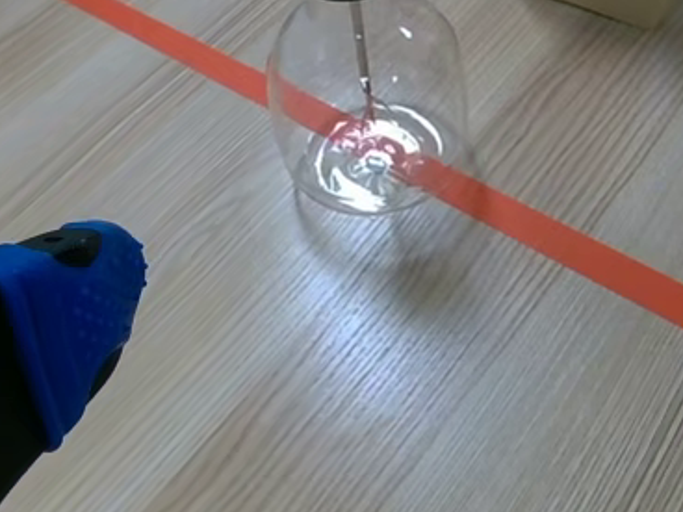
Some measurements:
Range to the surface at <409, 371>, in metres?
0.315 m

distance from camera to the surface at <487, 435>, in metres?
0.296 m

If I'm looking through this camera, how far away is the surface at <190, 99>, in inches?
16.8 in

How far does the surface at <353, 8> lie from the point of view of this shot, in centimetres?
28.4 cm

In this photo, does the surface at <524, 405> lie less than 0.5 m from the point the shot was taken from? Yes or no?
yes

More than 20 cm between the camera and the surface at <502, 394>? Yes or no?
yes

